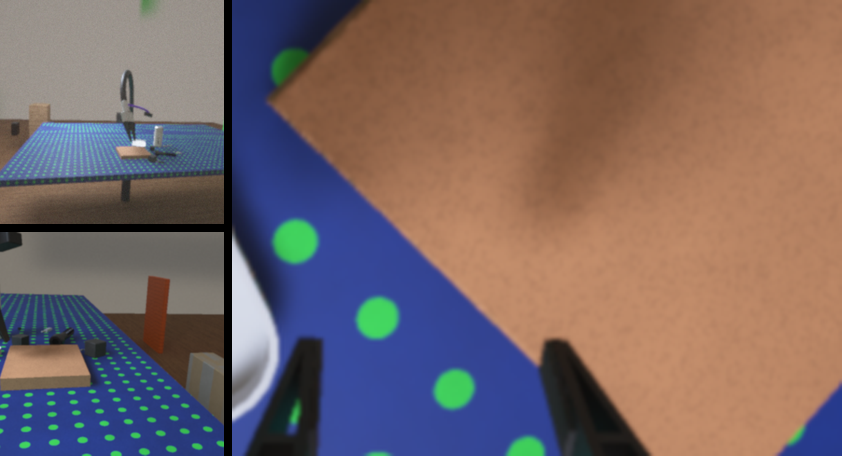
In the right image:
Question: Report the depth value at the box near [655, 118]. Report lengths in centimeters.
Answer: About 21.4 centimeters

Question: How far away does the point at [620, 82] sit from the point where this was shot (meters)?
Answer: About 0.208 meters

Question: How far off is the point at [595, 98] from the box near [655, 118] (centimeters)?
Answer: About 1.8 centimeters

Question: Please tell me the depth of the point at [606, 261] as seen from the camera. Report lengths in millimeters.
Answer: About 216 millimeters

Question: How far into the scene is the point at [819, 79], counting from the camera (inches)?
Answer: About 9.1 inches

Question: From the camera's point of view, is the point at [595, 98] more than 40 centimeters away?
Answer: No

